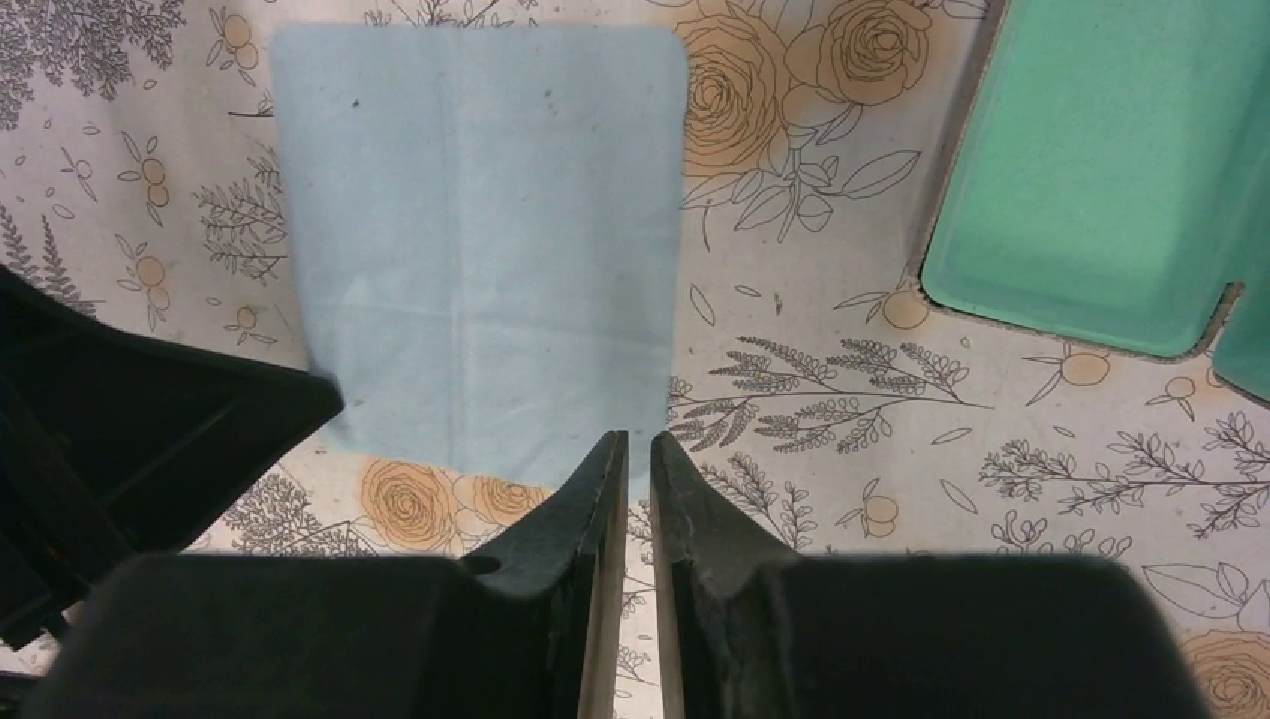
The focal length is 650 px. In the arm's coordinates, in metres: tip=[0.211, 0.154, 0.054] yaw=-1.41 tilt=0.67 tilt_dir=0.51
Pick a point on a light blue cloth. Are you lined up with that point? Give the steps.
Light blue cloth: pixel (482, 149)
Spot straight below the gripper: (682, 386)
Offset right in the image ≈ -0.061 m
Offset up in the image ≈ 0.070 m
Image right, in the arm's axes = (cos(yaw), sin(yaw)) = (cos(-1.41), sin(-1.41)) = (0.160, -0.987)
Image up, in the arm's axes = (-sin(yaw), cos(yaw)) = (0.987, 0.160)
Move = offset right × image right + offset up × image up = -0.061 × (0.160, -0.987) + 0.070 × (0.987, 0.160) = (0.059, 0.071) m
Goal = tip + move = (0.211, 0.154) + (0.059, 0.071) = (0.270, 0.225) m
Distance to move = √(0.059² + 0.071²) = 0.092 m
Lined up (within 0.02 m)? 0.092 ≥ 0.02, so no
